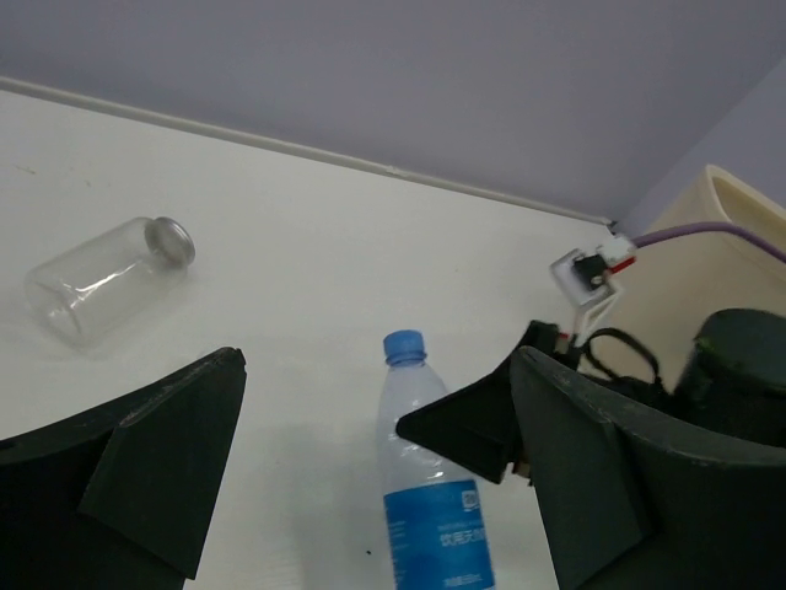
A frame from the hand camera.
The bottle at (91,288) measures 75 mm across.
